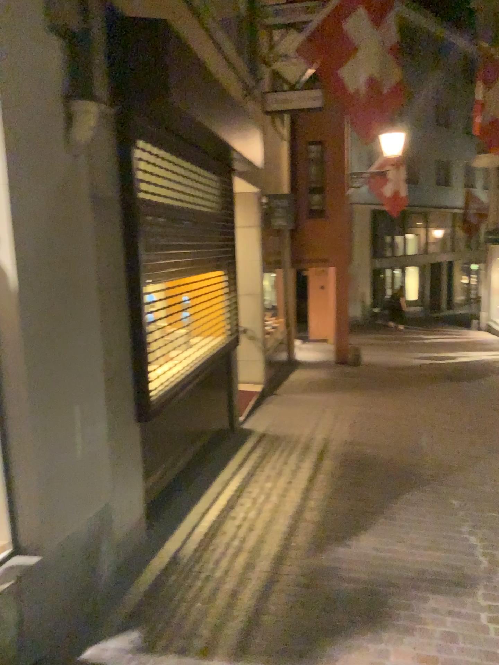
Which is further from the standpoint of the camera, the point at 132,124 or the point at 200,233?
the point at 200,233

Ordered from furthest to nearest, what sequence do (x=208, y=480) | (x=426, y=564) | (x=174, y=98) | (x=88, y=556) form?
(x=208, y=480), (x=174, y=98), (x=426, y=564), (x=88, y=556)

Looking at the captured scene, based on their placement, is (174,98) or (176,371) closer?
(174,98)

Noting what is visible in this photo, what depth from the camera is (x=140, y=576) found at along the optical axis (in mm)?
3102

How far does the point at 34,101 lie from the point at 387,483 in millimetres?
3799

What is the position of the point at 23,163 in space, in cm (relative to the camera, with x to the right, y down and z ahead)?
(-94, -67, 231)

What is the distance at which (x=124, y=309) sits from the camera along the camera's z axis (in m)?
3.30

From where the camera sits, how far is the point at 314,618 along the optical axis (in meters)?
2.74

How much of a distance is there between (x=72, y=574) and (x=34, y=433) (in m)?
0.80

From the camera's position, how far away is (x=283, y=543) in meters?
3.53

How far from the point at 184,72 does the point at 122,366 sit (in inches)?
72.4

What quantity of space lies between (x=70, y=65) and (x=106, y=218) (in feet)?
2.60

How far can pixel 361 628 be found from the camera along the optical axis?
2.66m

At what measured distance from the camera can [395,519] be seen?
3918 mm

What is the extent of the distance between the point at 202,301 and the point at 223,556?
215 centimetres

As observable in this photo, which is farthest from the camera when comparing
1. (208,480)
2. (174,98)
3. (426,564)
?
(208,480)

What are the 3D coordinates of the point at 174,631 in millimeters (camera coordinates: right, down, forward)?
(-351, 1448, 2625)

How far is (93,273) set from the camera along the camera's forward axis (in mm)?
2938

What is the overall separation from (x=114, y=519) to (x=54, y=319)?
4.30 feet

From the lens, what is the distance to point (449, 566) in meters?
3.28

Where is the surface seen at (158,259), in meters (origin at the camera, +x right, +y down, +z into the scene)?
(-0.61, -0.45, 3.79)

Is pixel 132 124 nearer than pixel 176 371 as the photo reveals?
Yes

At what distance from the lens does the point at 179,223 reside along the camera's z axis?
4.20m
